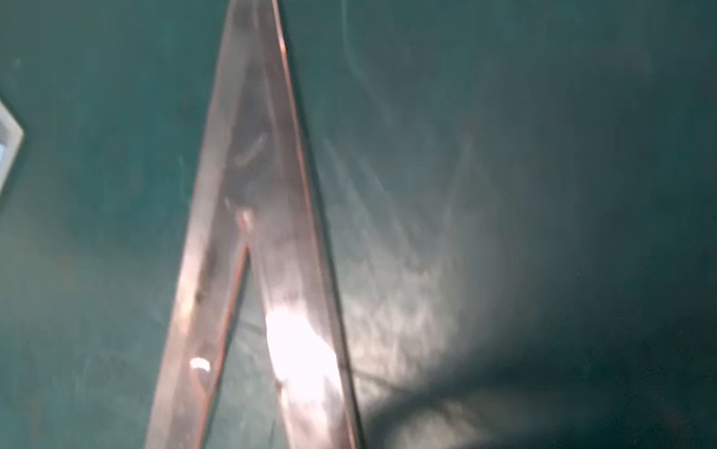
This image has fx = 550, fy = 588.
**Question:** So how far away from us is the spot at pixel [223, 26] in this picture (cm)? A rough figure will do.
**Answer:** 11 cm

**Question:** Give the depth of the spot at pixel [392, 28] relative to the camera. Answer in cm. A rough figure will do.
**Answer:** 9 cm

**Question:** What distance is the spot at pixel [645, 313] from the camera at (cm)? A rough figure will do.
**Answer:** 8 cm

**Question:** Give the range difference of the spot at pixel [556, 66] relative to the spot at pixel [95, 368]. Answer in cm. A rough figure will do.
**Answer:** -5 cm

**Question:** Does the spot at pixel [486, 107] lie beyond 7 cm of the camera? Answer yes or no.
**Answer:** Yes

